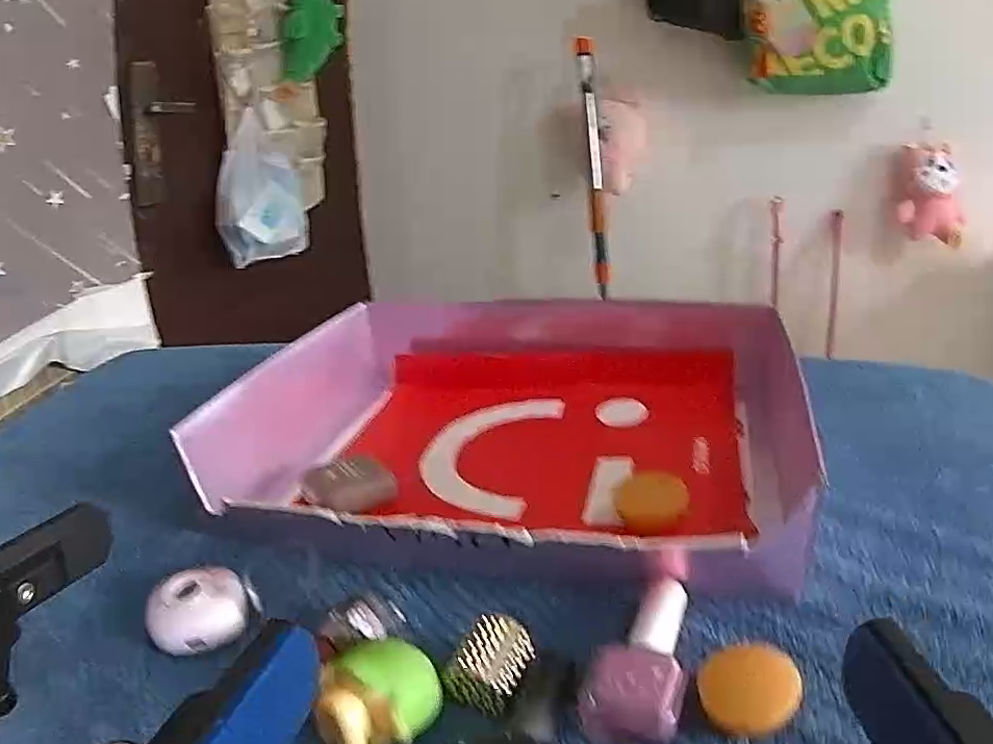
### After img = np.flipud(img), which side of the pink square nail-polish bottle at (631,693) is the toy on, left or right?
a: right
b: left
b: left

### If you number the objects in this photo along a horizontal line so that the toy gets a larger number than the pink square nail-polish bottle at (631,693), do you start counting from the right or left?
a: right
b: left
a: right

